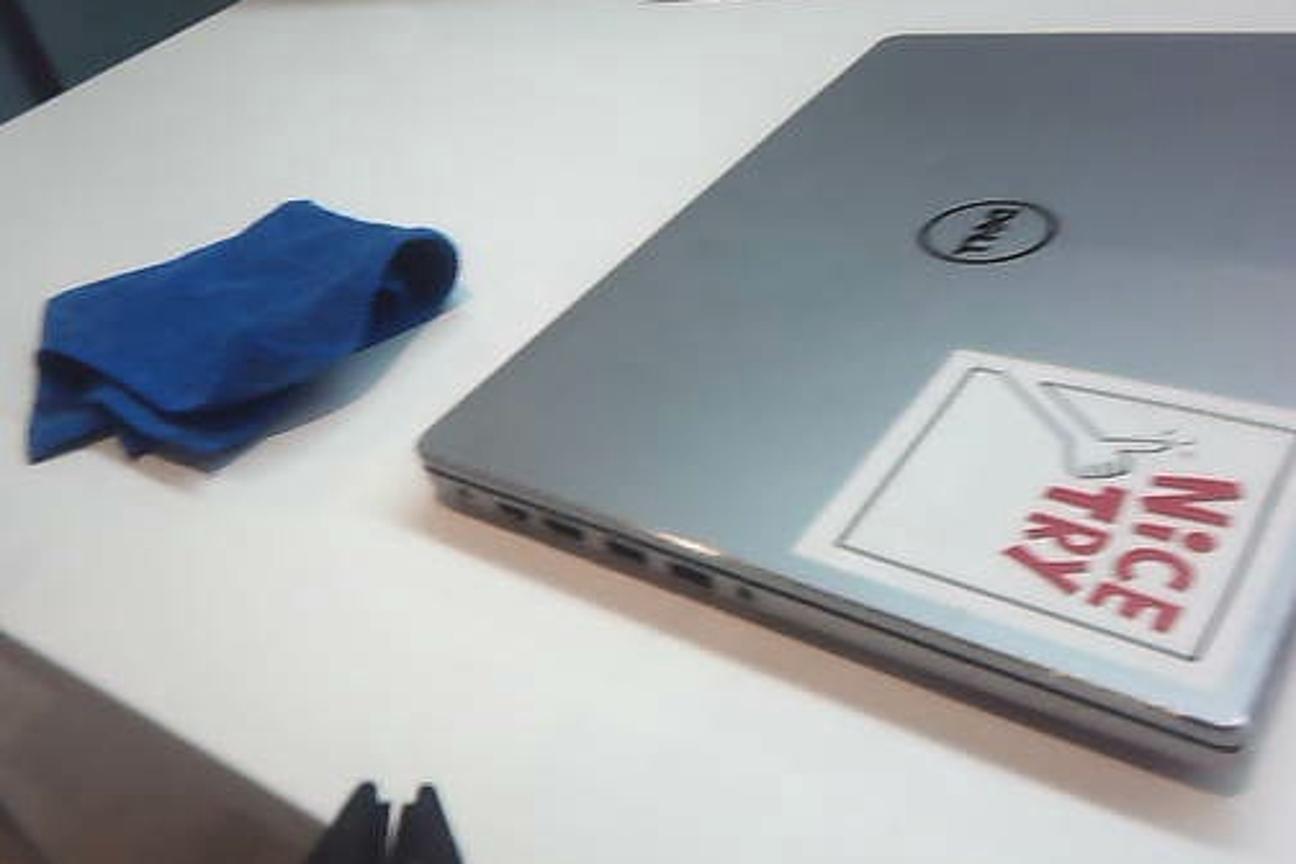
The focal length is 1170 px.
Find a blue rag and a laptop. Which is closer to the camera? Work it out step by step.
Blue rag: at (176, 356), depth ≈ 47.6 cm
Laptop: at (947, 397), depth ≈ 31.0 cm
Comparison: 31.0 < 47.6
Closer to the camera: laptop
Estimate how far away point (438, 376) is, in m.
0.428
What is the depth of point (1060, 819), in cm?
22.7
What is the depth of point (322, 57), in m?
0.849
